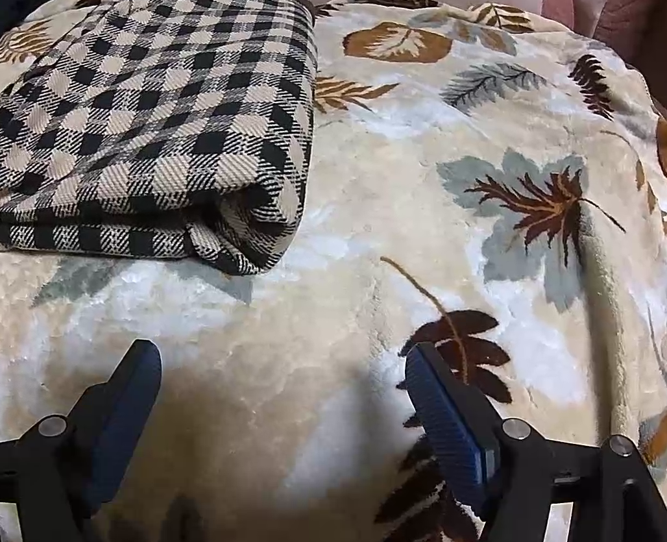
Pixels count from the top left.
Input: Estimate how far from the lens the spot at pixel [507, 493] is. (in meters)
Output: approximately 0.060 meters
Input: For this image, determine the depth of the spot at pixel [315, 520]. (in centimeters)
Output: approximately 11.9 centimeters
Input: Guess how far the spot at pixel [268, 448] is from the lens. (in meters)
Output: approximately 0.134 meters
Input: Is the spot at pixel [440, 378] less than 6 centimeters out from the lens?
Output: no
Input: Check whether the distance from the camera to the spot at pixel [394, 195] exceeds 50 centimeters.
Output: no
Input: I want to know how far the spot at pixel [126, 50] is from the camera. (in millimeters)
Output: approximately 212 millimeters
